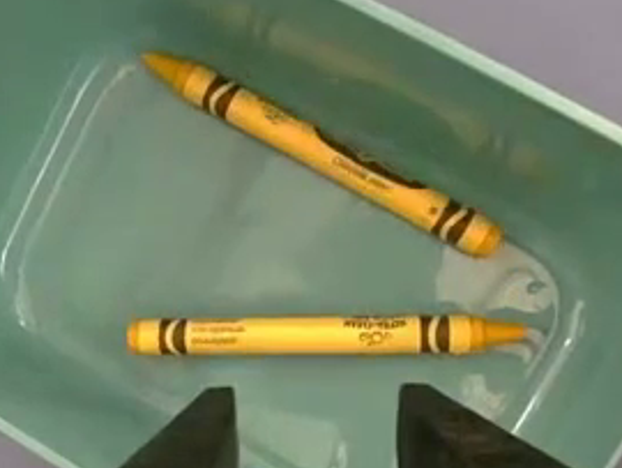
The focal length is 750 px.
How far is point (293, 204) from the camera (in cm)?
18.0
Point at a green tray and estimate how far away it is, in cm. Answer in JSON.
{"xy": [104, 213], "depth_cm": 18.8}
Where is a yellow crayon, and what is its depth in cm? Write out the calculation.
Pixel: (422, 206)
Opposite edges: (143, 57), (497, 246)
Span in pixels = sqrt((497 - 143)**2 + (246 - 57)**2) = 401 px
Actual span ~ 9.4 cm
Depth = focal length * actual span / span in pixels = 750 * 9.4 / 401 = 17.6 cm
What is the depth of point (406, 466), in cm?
10.1
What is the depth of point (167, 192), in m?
0.185
